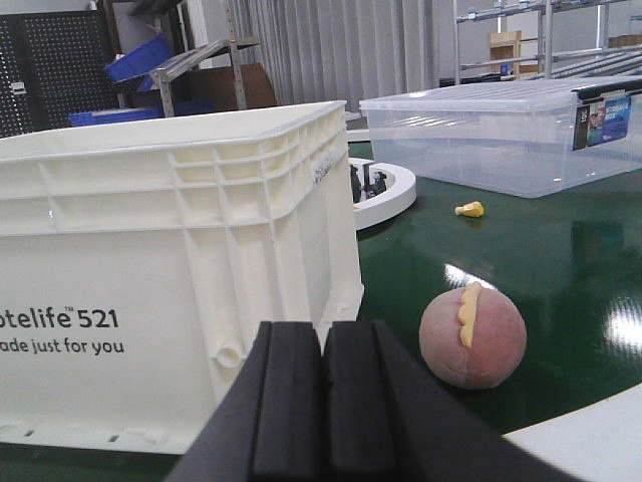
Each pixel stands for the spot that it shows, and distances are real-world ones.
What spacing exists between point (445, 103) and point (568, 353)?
67.2 centimetres

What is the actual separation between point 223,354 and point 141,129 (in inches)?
13.76

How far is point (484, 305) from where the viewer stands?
15.52 inches

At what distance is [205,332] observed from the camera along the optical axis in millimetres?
330

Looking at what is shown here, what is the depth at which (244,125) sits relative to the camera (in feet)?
1.843

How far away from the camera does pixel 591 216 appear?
0.752m

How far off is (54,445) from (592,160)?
3.053ft

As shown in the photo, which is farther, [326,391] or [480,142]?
[480,142]

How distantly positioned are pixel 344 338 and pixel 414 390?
21mm

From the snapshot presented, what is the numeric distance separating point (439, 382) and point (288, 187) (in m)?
0.213

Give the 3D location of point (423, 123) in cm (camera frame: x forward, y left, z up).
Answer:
(109.3, -22.9, 22.5)

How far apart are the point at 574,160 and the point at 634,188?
4.24 inches

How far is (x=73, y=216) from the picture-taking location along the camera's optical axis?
1.067 ft

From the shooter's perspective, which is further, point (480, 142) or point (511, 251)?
point (480, 142)

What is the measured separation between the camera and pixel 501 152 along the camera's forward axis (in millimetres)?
907

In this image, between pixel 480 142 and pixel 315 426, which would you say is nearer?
pixel 315 426

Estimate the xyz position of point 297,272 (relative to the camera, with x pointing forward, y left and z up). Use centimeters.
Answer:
(33.1, 1.5, -3.2)

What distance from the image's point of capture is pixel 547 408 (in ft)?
1.203

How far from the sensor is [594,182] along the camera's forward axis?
0.928 metres

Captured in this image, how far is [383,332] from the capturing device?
108 millimetres

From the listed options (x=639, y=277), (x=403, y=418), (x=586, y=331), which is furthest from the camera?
(x=639, y=277)

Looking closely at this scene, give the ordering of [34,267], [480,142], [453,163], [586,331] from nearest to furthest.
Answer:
1. [34,267]
2. [586,331]
3. [480,142]
4. [453,163]

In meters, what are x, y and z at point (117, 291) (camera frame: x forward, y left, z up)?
(0.342, 0.138, -0.046)
